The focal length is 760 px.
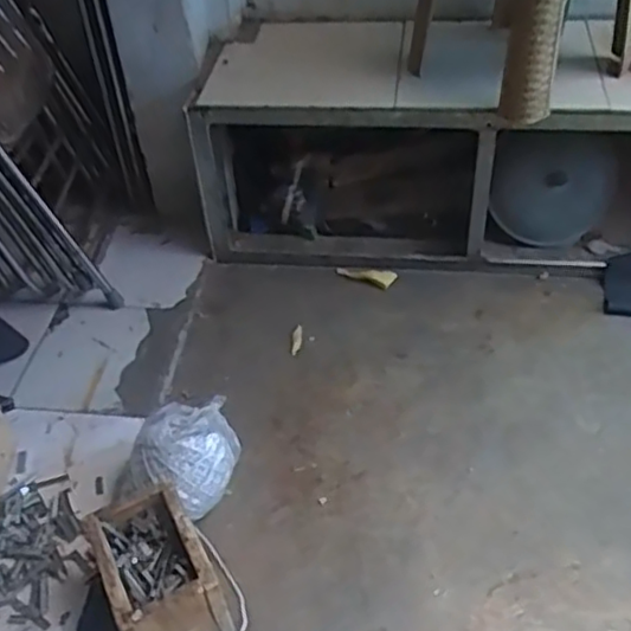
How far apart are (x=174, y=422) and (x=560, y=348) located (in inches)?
30.20

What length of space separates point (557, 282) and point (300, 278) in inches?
21.74

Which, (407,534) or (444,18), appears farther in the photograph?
(444,18)

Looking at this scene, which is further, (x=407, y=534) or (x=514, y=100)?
(x=514, y=100)

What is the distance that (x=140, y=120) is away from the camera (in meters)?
1.632

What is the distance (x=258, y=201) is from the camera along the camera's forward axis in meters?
1.685

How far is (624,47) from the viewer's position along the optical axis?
144.0cm

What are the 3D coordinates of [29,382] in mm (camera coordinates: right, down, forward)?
(-534, 126, 1409)

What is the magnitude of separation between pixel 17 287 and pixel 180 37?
0.606 metres

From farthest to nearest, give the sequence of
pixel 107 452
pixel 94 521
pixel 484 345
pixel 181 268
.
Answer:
pixel 181 268 → pixel 484 345 → pixel 107 452 → pixel 94 521

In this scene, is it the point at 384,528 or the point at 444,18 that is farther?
the point at 444,18

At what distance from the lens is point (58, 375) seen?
4.699ft

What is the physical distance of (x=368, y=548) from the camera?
1187 millimetres

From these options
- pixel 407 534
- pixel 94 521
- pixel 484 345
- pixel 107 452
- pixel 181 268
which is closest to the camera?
pixel 94 521

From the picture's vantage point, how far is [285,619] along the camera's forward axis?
1.102 metres

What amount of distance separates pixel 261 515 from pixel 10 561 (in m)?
0.394

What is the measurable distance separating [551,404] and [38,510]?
91.2cm

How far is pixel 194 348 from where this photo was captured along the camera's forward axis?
60.07 inches

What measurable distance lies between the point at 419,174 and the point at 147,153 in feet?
1.995

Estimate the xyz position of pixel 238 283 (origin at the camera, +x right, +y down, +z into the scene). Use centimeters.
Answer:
(-17.0, -7.0, 167.2)

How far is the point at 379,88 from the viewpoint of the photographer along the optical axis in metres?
1.566

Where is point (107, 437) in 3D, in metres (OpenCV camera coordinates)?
(-0.378, 0.221, 1.369)

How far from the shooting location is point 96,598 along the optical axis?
1.141 m
